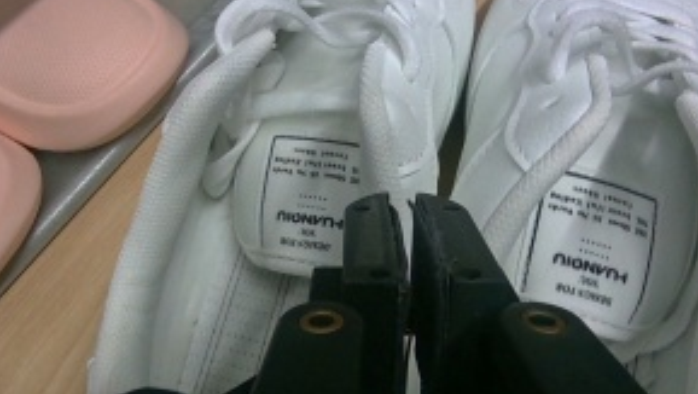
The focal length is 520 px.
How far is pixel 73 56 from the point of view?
21.6cm

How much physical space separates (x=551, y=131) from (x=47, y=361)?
0.639 feet

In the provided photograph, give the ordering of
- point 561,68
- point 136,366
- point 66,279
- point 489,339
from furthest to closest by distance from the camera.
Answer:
point 66,279
point 561,68
point 136,366
point 489,339

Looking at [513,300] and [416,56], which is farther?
[416,56]

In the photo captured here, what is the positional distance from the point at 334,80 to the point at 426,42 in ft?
0.106

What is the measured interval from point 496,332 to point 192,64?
21.7 cm

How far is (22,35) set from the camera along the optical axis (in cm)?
22.2

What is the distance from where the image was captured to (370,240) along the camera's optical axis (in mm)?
93

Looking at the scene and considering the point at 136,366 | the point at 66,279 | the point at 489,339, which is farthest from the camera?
the point at 66,279

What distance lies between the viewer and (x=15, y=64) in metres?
0.216

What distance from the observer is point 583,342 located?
6.8 centimetres

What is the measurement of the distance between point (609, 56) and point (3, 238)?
0.720 ft

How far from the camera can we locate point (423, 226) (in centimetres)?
9.9

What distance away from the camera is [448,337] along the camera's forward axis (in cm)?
7.9

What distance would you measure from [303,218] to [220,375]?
6.1cm

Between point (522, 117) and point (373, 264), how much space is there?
96 mm

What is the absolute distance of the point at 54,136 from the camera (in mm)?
216

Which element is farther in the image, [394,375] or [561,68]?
[561,68]

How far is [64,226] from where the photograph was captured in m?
0.223

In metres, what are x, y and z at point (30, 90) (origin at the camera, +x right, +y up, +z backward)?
(-0.127, 0.042, -0.210)

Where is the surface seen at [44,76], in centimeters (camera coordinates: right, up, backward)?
(-12.2, 4.8, -21.2)

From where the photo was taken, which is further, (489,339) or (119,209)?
(119,209)

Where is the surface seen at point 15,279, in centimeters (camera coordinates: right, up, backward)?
(-13.6, -3.4, -21.1)
